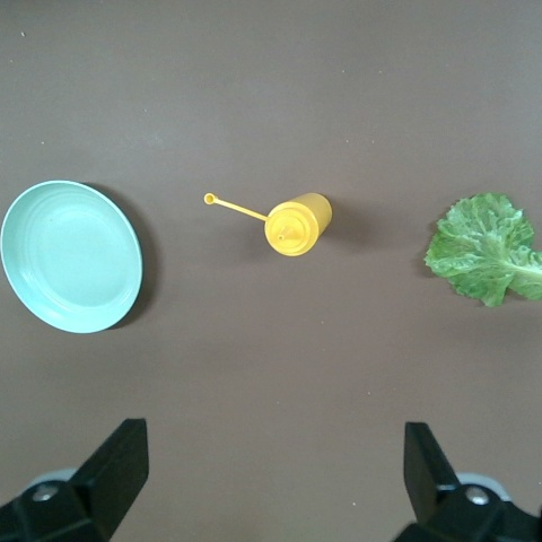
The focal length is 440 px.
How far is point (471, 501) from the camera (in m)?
0.101
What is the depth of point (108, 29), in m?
0.503
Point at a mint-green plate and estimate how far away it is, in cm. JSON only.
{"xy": [69, 243], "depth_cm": 56.8}
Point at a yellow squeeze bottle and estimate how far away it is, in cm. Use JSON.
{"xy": [297, 220], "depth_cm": 36.9}
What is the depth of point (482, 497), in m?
0.102
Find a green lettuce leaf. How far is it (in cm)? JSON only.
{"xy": [480, 251], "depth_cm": 47.9}
